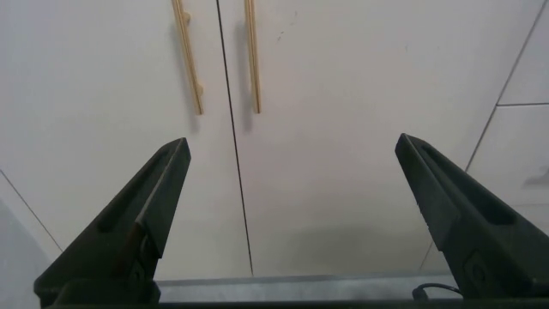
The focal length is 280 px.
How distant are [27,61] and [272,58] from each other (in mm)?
308

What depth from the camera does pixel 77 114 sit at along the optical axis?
39.6 cm

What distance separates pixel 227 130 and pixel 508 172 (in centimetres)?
53.9

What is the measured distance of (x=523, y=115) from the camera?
45.1 centimetres

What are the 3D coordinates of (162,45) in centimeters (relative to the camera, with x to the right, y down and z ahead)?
(-13.8, -14.0, 34.9)

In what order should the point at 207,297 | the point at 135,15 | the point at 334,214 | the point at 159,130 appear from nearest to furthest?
1. the point at 135,15
2. the point at 159,130
3. the point at 334,214
4. the point at 207,297

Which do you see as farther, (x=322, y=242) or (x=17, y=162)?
(x=322, y=242)

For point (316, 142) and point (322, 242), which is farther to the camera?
point (322, 242)

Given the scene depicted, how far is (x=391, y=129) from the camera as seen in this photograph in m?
0.450

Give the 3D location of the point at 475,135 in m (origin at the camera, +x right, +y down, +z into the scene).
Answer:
(0.346, -0.038, 0.469)

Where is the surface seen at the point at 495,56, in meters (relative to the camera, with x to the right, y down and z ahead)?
(0.313, -0.142, 0.386)

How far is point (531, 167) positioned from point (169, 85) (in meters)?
0.664

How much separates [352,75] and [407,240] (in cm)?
44.2

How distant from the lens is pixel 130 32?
33.7cm

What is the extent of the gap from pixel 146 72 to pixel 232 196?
10.07 inches

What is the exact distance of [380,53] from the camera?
0.374m

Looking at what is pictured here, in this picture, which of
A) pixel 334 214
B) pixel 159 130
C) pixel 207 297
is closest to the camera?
pixel 159 130

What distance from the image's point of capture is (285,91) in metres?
0.399

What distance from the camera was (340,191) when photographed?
0.528 m

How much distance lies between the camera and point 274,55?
14.43 inches

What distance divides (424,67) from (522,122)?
22.7 cm

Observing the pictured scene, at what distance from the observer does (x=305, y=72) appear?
1.261ft

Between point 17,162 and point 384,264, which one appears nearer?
point 17,162
